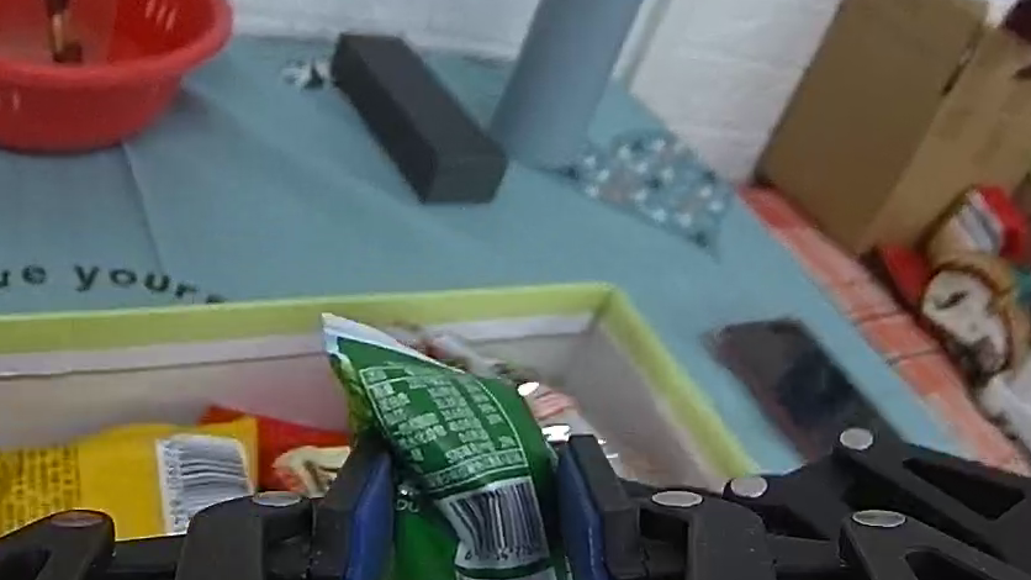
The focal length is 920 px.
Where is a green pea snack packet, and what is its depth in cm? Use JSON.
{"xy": [466, 484], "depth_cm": 13.1}
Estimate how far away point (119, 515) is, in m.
0.211
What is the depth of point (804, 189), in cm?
86.5
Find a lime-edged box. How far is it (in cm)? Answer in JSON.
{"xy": [170, 323], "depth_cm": 24.5}
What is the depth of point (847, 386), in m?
0.483
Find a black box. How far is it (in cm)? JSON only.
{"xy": [417, 114], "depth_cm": 51.8}
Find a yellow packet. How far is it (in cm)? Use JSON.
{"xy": [96, 478], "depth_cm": 21.8}
